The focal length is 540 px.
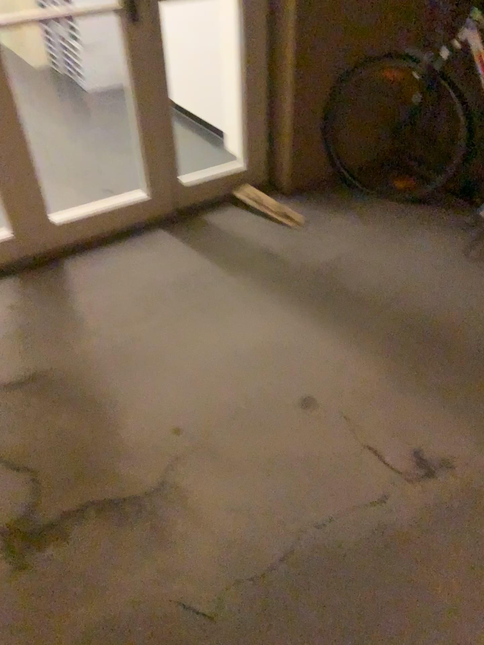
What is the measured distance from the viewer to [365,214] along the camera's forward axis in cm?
259

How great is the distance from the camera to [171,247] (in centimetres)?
231

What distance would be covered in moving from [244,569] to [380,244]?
1.55 m

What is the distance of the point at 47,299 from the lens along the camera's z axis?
7.14 feet

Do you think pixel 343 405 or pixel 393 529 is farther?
pixel 343 405

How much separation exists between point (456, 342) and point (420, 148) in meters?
1.46

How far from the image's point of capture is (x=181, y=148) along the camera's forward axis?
11.0ft

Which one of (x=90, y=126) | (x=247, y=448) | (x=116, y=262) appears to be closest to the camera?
(x=247, y=448)

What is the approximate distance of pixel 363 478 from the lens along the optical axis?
1.50m

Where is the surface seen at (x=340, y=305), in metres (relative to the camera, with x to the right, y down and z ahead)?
(0.38, -0.04, 2.07)

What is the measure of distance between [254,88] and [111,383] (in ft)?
5.92

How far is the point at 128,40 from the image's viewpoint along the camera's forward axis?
7.17 feet

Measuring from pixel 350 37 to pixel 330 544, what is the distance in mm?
2162

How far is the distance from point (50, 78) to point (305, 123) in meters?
2.44

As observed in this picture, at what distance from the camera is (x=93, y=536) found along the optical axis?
1394mm

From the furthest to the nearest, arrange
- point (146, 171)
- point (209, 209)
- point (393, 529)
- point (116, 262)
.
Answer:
point (209, 209) > point (146, 171) > point (116, 262) > point (393, 529)

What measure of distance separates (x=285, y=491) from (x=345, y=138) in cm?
183

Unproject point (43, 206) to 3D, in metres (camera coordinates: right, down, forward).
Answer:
(-0.83, -0.46, 2.26)

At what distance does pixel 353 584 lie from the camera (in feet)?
4.20

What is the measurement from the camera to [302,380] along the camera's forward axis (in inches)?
69.6

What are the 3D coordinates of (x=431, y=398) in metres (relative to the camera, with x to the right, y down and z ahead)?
(0.62, 0.27, 1.76)

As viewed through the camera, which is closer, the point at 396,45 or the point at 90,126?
the point at 396,45

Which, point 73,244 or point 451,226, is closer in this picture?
point 73,244
